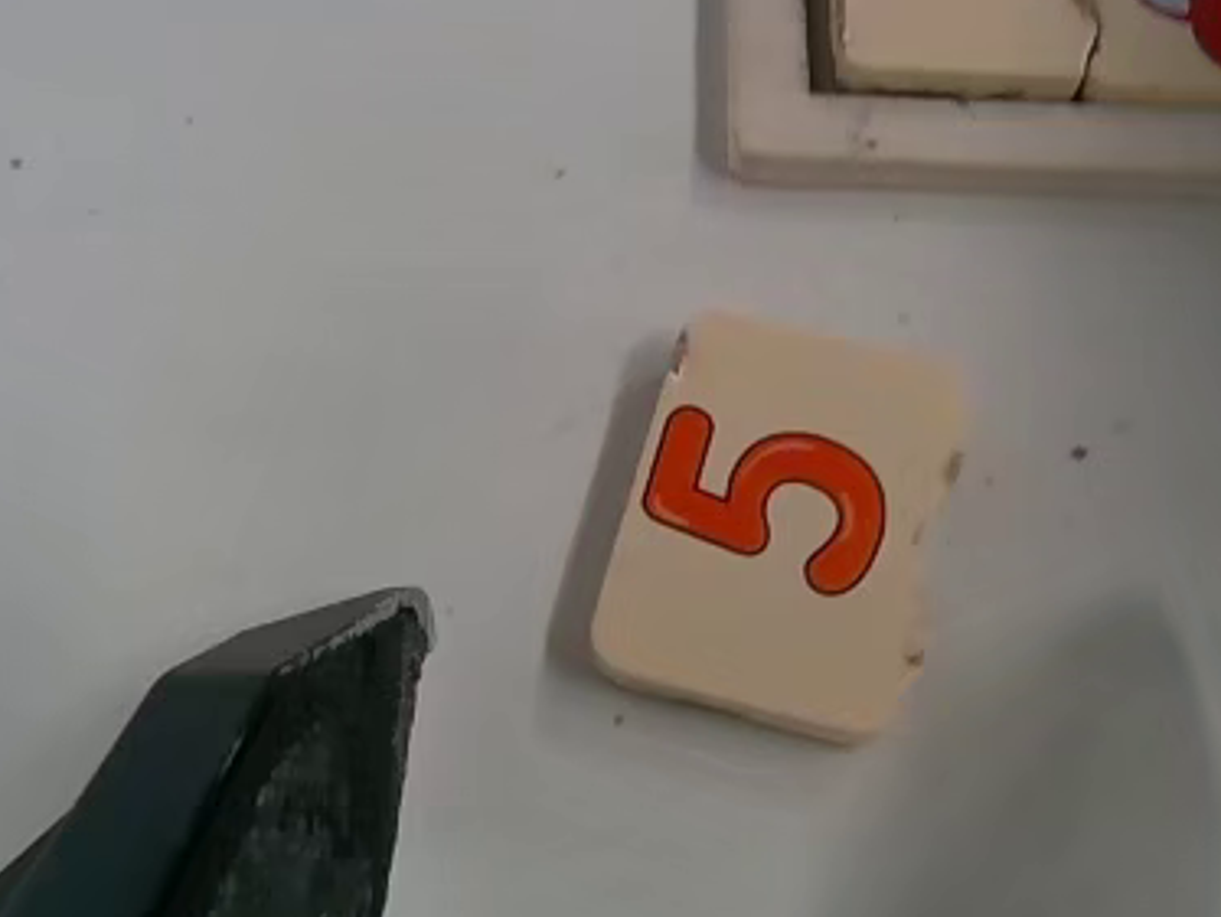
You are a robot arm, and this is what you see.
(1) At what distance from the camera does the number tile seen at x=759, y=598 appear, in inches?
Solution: 4.4 in
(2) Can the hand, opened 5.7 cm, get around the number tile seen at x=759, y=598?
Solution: Yes
